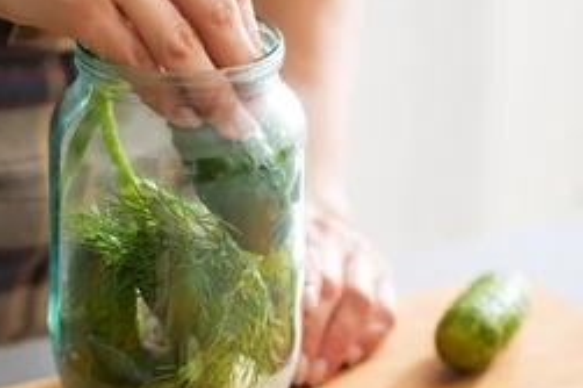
Looking at the green cucumber near (x=481, y=321), how wide is it in centimetres?
3 cm

